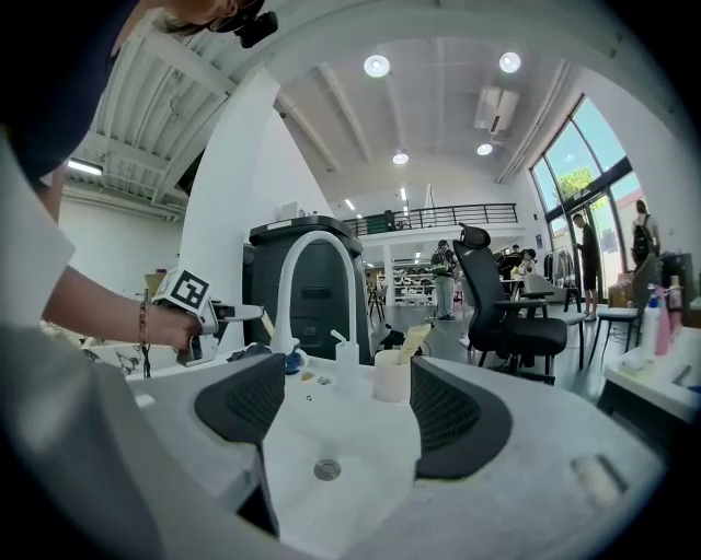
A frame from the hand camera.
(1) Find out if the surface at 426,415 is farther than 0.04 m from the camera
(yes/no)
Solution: Yes
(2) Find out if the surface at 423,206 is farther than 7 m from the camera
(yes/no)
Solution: No
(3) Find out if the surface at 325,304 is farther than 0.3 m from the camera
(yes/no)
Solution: Yes
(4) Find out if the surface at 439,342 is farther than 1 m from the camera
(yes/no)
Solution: Yes
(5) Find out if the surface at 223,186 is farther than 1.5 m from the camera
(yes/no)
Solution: No
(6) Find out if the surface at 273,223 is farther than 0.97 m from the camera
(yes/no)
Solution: No
